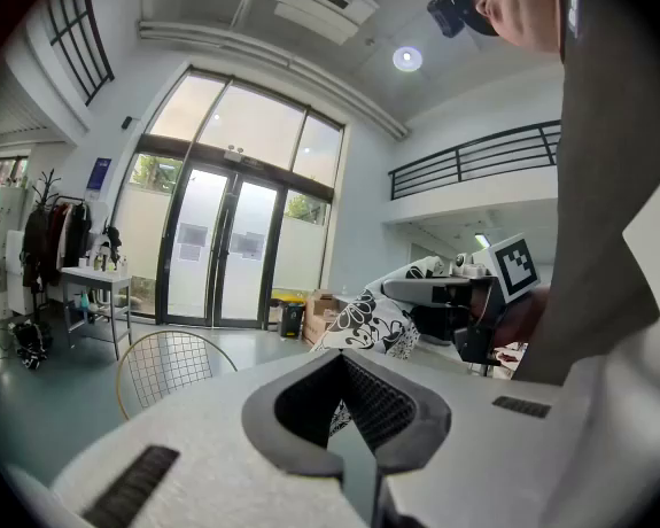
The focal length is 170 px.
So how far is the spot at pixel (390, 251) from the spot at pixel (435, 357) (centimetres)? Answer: About 234.4 centimetres.
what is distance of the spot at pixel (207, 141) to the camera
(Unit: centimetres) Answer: About 213.7 centimetres.
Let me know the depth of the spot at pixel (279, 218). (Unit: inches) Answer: About 109.2 inches.
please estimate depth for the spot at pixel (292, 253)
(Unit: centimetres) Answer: About 294.3 centimetres.
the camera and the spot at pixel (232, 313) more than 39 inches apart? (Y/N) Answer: Y.
